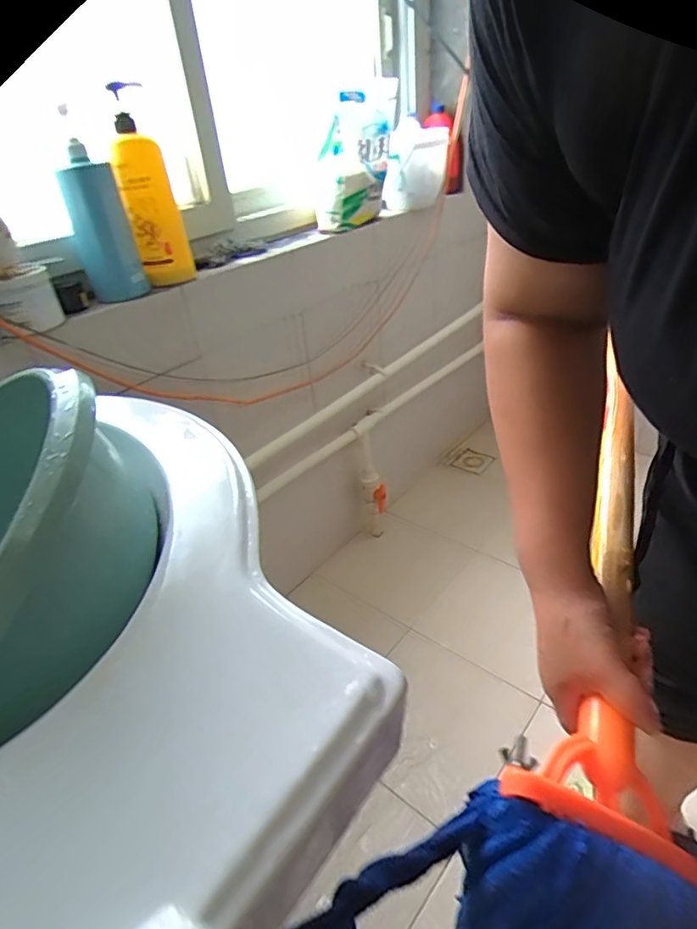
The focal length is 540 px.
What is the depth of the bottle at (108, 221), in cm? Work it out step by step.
Endpoints: (72, 138), (125, 302)
Actual span ~ 24.6 cm
Span in the image = sqrt((125 - 72)**2 + (302 - 138)**2) = 172 px
Depth = focal length * actual span / span in the image = 540 * 24.6 / 172 = 77.2 cm
